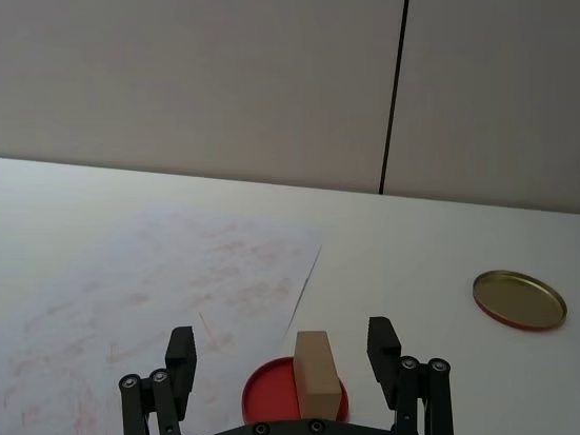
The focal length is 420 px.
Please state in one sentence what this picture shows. The picture shows a black two-fingered gripper positioned around a light brown block and a round red object on a white surface, with a gold-coloured lid off to the right.
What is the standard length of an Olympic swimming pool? An Olympic swimming pool is 50 metres long.
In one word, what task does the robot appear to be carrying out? Grasping
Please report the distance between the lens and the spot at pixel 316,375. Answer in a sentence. The camera is separated from the spot at pixel 316,375 by 21.4 centimetres.
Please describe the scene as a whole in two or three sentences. A white surface stands against a plain pale wall marked by a dark vertical line. A large white sheet with faint reddish marks lies on the left, and a round gold-coloured lid with a red edge rests on the right. At the bottom, the dark fingers of a gripper are on either side of a tan block and a round red object.
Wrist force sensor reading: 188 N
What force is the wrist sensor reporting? The wrist sensor is reporting a force of 188 N.
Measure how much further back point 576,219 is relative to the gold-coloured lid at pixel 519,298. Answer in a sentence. The additional distance from the camera to point 576,219, beyond the gold-coloured lid at pixel 519,298, is 11.3 centimetres.
